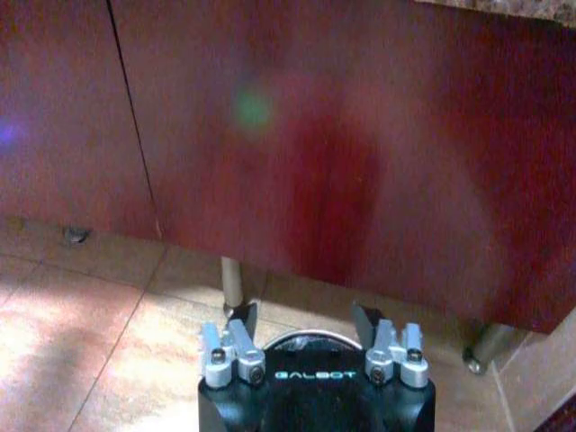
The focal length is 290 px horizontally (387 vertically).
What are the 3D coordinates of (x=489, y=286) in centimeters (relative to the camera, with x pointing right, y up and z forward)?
(33.9, -8.1, 48.8)

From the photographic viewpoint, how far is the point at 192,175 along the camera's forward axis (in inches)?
19.06

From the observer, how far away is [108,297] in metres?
0.780

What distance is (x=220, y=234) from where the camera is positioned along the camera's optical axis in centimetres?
54.2

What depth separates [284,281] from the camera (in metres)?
0.837

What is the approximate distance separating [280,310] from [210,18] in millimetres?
572

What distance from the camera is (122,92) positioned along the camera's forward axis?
432 millimetres

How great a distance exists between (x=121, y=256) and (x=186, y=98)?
1.966ft

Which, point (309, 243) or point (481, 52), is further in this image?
point (309, 243)

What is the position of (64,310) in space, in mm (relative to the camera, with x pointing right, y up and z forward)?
(-584, -170, 752)

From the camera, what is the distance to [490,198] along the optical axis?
41.0cm

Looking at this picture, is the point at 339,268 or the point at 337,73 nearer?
the point at 337,73

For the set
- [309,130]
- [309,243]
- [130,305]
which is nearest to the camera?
[309,130]

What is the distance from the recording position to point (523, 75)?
329 mm

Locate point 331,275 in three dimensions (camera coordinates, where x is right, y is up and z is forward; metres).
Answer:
(0.079, -0.074, 0.541)

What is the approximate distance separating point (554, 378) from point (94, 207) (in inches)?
34.59

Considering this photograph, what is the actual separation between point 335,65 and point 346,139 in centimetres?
7.9

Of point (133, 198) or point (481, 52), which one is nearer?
point (481, 52)

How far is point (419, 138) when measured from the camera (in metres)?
0.385

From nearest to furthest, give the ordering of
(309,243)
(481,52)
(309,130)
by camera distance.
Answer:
(481,52), (309,130), (309,243)

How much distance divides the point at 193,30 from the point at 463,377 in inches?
31.16

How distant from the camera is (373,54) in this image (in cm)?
34.5

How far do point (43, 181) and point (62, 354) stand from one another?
33.4 cm
